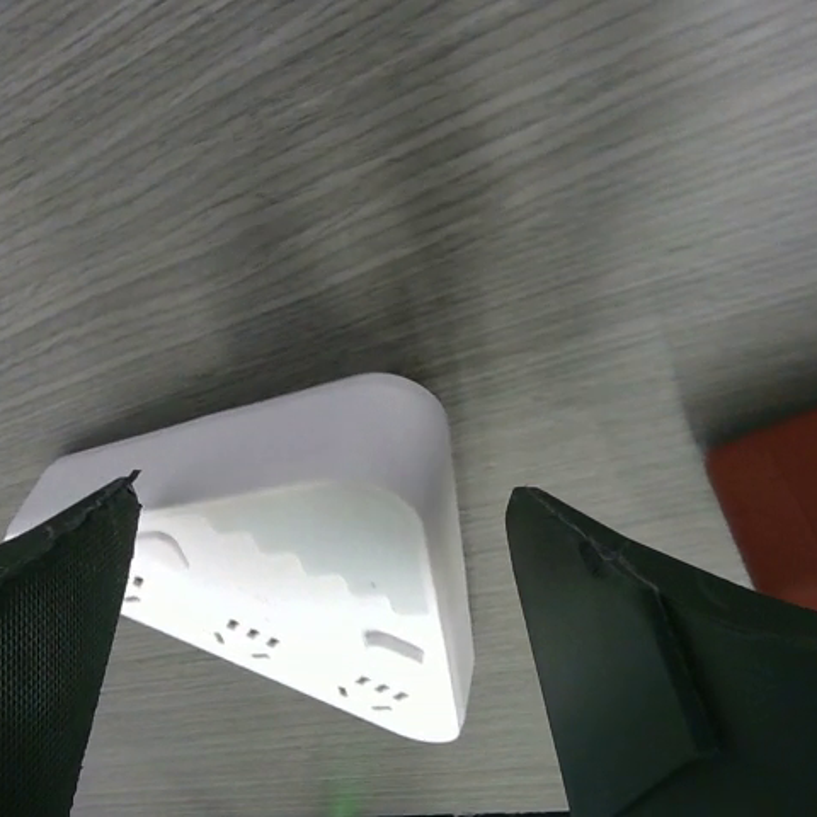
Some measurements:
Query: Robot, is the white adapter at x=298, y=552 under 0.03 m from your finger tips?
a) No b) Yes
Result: b
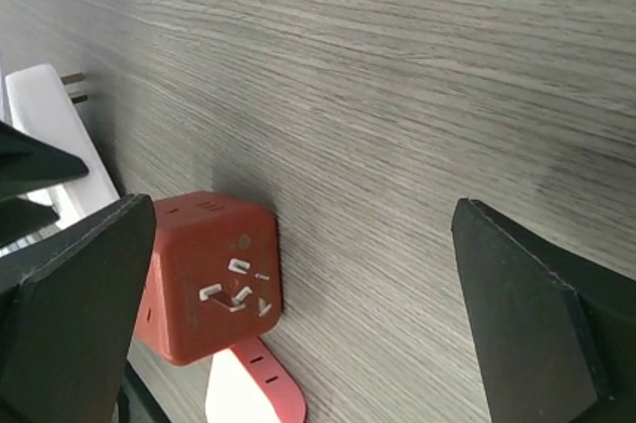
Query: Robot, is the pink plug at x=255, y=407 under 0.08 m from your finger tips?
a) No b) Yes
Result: a
